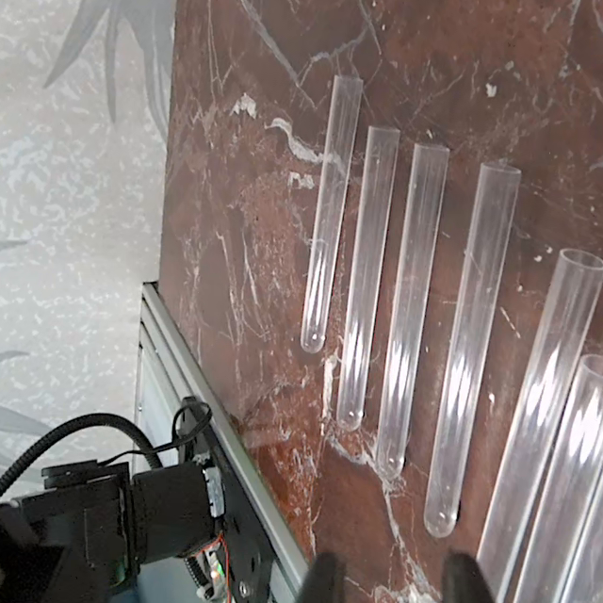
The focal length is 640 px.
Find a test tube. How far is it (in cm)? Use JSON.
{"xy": [495, 199], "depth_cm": 24.2}
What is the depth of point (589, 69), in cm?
21.1
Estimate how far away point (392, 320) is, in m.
0.310
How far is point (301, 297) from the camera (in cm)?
39.9
